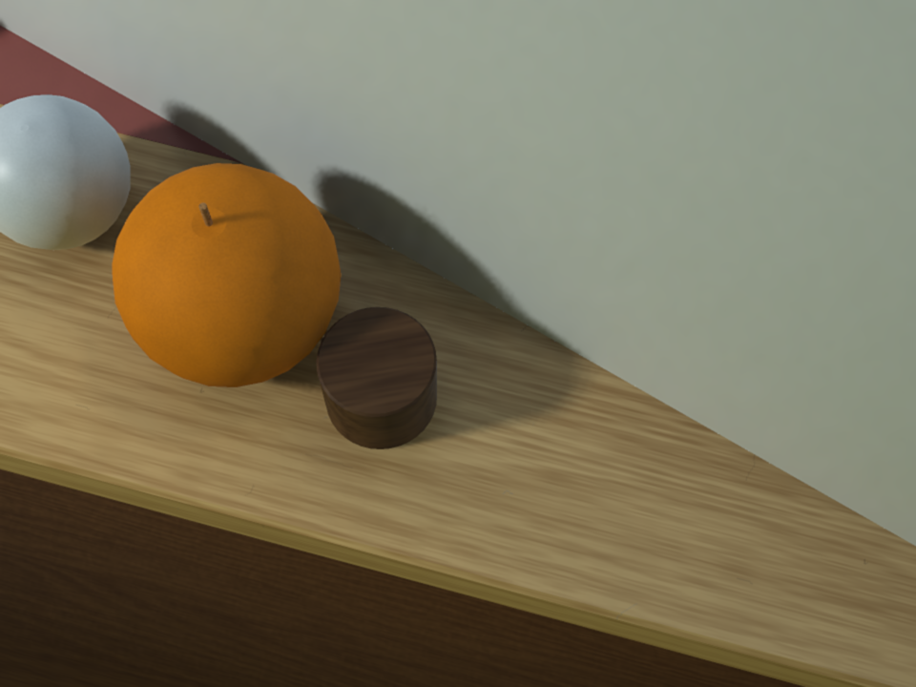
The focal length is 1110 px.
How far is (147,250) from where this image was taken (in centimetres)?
35.4

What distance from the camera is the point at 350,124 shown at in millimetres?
370

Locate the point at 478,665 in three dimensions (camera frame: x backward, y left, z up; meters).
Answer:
(-1.203, -0.022, -0.349)

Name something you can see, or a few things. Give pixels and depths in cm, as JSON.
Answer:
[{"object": "cylinder", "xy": [378, 377], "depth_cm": 37.2}]

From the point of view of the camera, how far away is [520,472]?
39.5 cm

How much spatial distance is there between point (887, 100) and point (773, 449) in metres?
0.181

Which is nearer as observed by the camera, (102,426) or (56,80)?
(102,426)

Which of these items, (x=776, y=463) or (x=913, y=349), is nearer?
(x=913, y=349)

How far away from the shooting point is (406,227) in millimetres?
409

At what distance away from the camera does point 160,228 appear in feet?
1.163

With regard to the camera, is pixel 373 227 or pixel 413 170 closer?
pixel 413 170

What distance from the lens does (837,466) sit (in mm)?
371

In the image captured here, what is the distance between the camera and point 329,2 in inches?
12.53

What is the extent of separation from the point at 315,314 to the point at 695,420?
0.143 metres

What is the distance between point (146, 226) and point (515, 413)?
14.5 cm

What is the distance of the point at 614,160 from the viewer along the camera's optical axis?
302mm

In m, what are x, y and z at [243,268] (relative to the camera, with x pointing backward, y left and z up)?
(-0.350, 0.068, 0.024)
